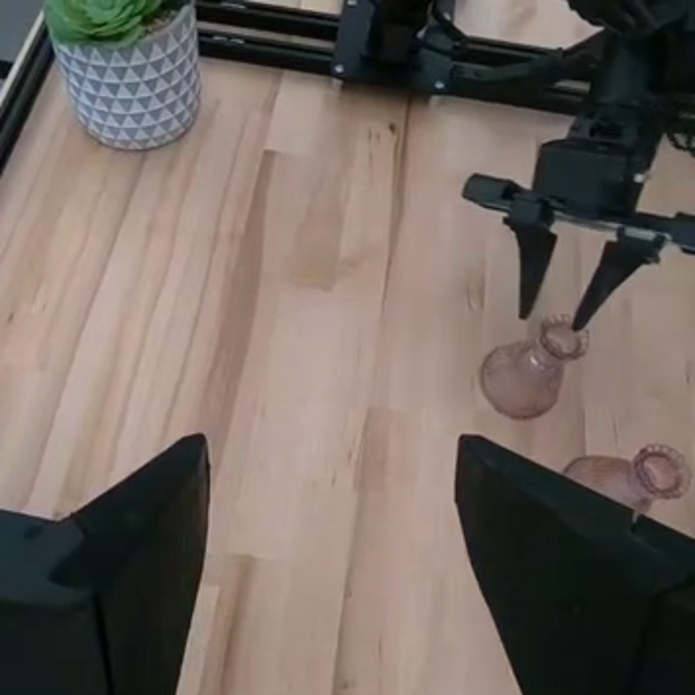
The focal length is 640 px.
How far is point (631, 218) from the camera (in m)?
0.428
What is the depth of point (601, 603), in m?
0.066
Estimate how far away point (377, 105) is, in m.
0.681
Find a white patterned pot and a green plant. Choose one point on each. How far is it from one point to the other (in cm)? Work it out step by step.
White patterned pot: pixel (132, 81), depth ≈ 56.1 cm
Green plant: pixel (120, 32), depth ≈ 51.7 cm
Offset in the image plane ≈ 2.1 cm
Depth offset = 56.1 - 51.7 = 4.4 cm
Distance = √(offset in the image plane² + depth offset²) = √(2.1² + 4.4²) = 4.9 cm
